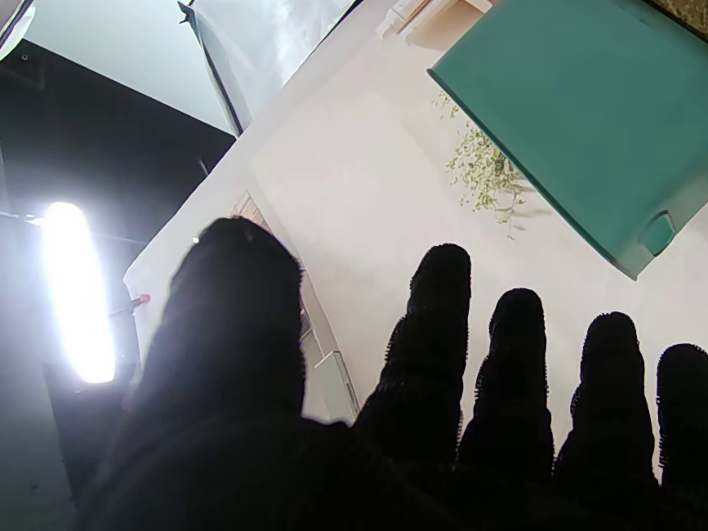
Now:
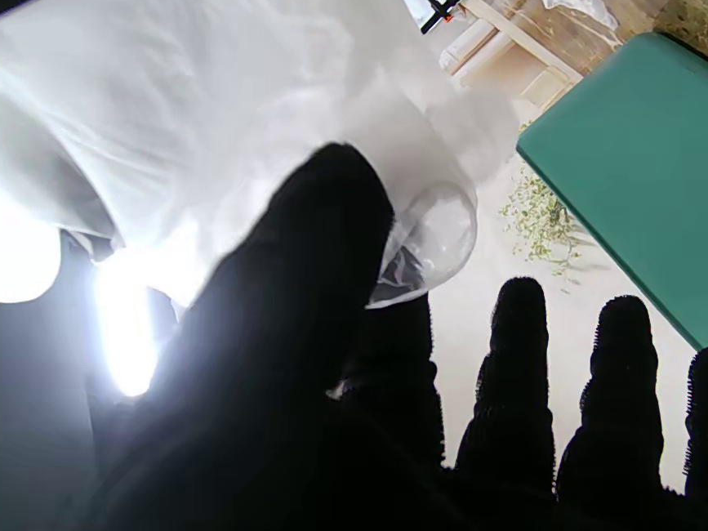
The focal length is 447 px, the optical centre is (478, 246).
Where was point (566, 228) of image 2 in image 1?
[510, 176]
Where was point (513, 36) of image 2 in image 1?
out of view
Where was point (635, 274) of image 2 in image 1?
[537, 180]
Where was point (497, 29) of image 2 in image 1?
out of view
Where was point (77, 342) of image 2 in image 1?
[32, 332]
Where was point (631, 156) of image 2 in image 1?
[535, 72]
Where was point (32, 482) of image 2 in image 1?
out of view
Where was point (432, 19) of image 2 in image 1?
out of view
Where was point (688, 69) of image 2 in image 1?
out of view
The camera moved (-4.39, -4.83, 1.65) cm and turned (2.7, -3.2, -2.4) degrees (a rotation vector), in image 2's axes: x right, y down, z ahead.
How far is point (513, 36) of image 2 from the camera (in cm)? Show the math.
Same point in image 1: out of view, so can't triangulate
Depth ≈ 92.0 cm
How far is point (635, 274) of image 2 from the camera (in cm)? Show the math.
Same point in image 1: (537, 180)
Lens distortion: small
With the camera's turn undone = (537, 180) rotated by (-2.7, 3.2, 2.4) degrees = (564, 204)
Parallax in x = 564 − 635 = -71 px
Pixels from centre = 564 − 478 = 86 px
Depth = (focal length × move right − pixels from centre × move ahead) / parallax = (447 × (-4.39) − 86 × 1.65) / (-71) = (-1962.33 − 141.9) / (-71) = -2104.23 / (-71) = 29.6 cm
